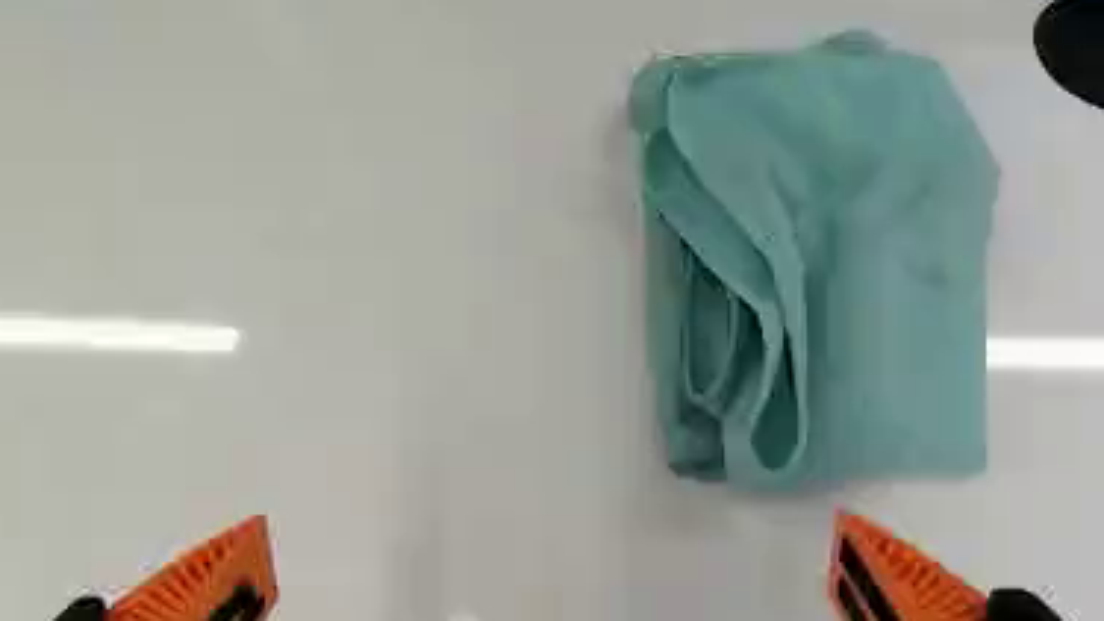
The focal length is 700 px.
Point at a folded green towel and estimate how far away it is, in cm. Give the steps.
Pixel: (825, 269)
Edges: (642, 275), (986, 250)
Size in the image = sqrt((986 - 642)**2 + (275 - 250)**2) = 345 px
Physical size ~ 16.7 cm
Depth = focal length * physical size / size in the image = 700 * 16.7 / 345 = 33.9 cm
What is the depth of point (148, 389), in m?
0.345
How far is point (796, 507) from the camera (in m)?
0.324
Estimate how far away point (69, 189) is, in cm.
38.5
